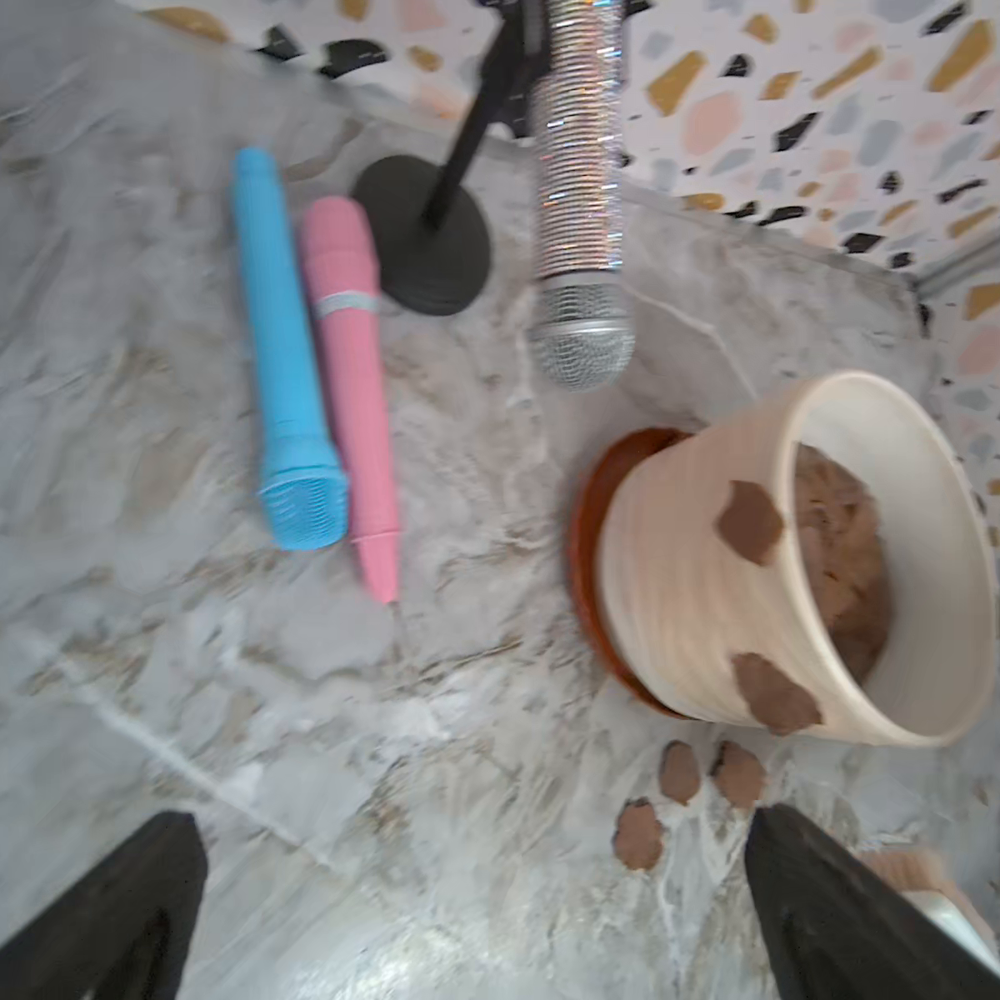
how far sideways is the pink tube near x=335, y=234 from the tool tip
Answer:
3.4in to the left
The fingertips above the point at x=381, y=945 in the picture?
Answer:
yes
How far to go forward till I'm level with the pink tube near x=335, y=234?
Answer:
12.4in
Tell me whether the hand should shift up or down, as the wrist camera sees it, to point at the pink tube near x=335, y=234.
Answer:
up
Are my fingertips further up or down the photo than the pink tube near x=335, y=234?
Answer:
down
